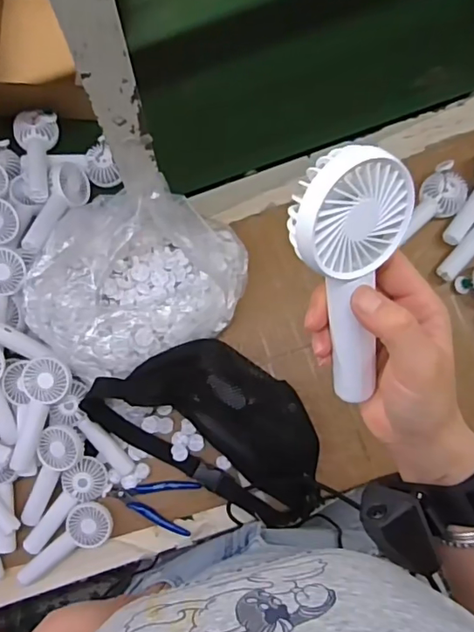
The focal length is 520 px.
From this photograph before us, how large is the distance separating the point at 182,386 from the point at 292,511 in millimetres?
218

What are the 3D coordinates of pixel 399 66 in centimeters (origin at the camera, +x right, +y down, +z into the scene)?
(22.9, -34.8, 83.5)

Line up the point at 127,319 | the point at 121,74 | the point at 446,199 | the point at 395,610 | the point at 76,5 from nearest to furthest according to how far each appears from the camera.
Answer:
the point at 395,610 → the point at 76,5 → the point at 121,74 → the point at 127,319 → the point at 446,199

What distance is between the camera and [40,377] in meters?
0.601

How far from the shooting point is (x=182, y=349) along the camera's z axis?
2.071ft

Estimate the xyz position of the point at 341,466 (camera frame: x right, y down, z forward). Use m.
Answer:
(0.136, 0.200, 0.672)

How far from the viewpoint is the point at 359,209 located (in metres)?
0.253

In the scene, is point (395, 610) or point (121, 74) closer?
point (395, 610)

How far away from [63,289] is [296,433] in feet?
1.040

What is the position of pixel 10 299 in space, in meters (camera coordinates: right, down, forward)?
(-0.276, -0.017, 0.629)

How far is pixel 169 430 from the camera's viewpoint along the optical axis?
0.668m

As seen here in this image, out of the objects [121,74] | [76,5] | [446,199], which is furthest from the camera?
[446,199]

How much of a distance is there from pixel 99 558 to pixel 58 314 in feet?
1.053

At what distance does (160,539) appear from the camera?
2.120ft

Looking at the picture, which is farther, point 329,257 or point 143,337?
point 143,337

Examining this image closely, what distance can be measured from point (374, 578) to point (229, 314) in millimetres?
424

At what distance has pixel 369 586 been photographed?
25.8 centimetres

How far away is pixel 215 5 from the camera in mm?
870

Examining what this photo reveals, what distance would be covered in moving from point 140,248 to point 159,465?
0.278m

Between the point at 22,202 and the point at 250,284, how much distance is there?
327 mm

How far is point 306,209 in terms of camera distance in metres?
0.244

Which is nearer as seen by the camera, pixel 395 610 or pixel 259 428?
pixel 395 610

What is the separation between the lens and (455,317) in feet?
2.366
